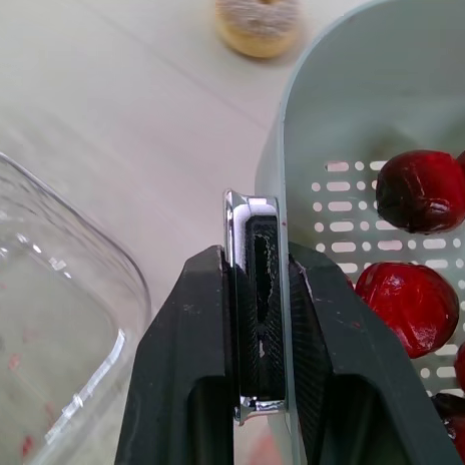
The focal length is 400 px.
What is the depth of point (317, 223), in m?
0.132
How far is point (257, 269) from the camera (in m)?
0.078
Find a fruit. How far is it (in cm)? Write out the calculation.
Position in the image: (421, 186)
Endpoints: (422, 150), (422, 233)
Apparent span = 233 - 150 = 83 px
Physical span: about 2.5 cm
Distance = focal length * physical span / apparent span = 400 * 2.5 / 83 = 12.0 cm
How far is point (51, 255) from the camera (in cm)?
25.0
